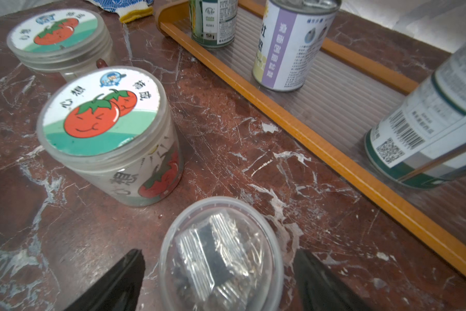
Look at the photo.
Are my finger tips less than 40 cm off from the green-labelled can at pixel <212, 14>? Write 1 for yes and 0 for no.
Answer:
1
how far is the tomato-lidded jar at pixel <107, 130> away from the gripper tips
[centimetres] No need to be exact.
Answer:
10 cm from the fingertips.
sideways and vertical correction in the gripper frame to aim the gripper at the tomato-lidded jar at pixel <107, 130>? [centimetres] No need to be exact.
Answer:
Move the gripper 7 cm left and 5 cm up.
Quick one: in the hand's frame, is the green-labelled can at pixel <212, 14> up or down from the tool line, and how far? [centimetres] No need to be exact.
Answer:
It's 14 cm up.
